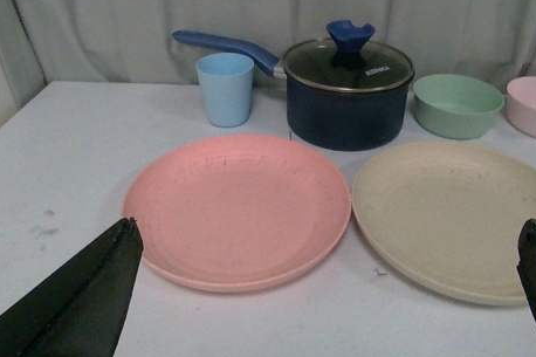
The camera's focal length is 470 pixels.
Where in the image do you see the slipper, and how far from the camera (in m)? I can't spot any slipper.
